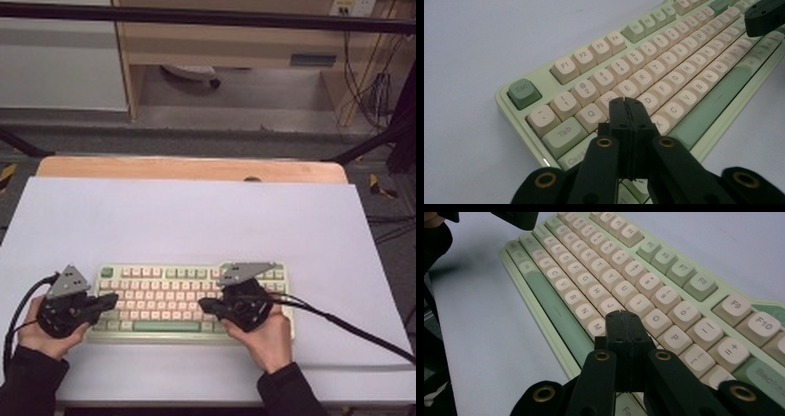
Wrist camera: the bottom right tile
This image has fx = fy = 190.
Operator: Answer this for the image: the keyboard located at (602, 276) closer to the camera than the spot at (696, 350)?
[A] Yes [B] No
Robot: B
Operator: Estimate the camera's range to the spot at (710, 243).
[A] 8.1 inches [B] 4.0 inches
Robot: A
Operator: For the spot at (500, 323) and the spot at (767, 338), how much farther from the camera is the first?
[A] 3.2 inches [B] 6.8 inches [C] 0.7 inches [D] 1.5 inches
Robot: A
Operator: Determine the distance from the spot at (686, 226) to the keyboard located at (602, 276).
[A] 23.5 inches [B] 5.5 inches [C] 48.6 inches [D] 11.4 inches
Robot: B
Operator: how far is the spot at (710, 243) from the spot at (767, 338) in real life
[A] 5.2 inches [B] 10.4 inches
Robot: A
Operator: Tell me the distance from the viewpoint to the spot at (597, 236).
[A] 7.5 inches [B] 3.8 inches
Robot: A
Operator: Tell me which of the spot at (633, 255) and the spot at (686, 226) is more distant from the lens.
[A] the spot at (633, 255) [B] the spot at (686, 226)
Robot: B
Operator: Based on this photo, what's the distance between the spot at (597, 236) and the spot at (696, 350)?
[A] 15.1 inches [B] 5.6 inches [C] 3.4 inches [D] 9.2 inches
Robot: B
